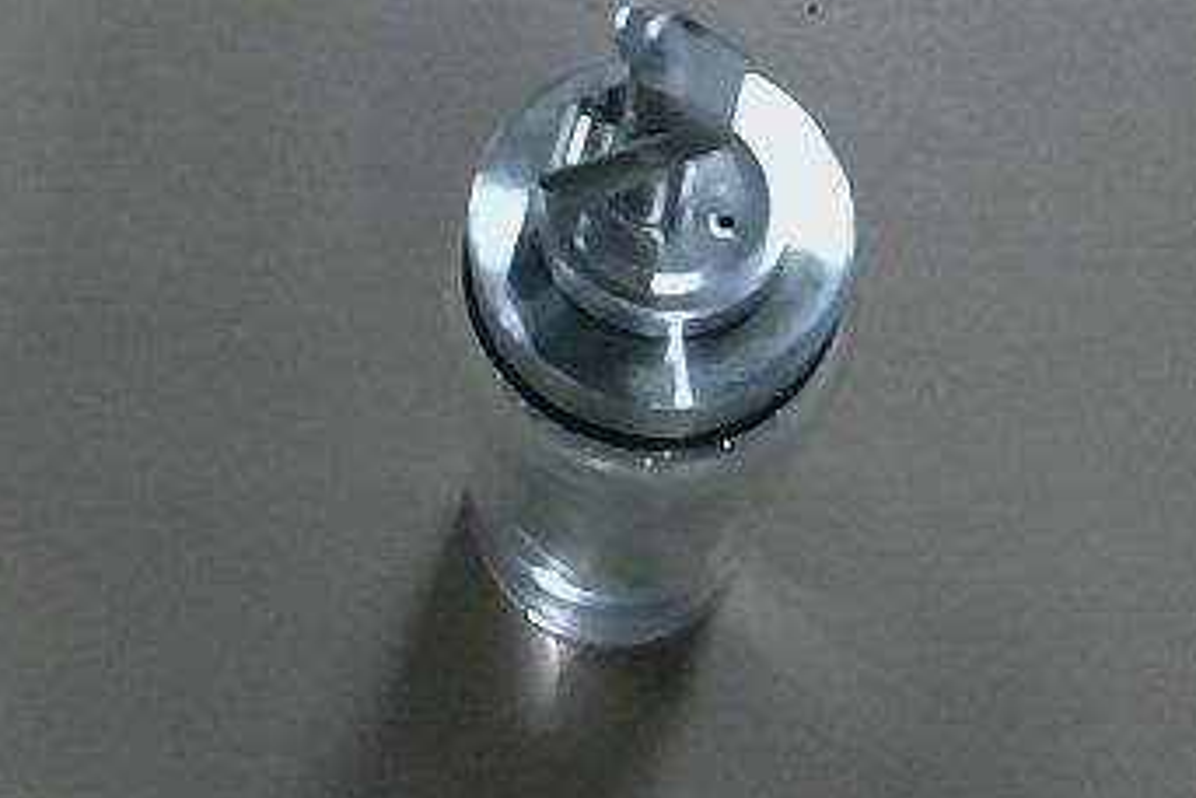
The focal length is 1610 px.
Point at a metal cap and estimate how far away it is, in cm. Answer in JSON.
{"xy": [662, 204], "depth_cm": 20.5}
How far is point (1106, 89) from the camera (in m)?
0.389
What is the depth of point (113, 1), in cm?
41.4
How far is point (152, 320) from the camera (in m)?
0.383
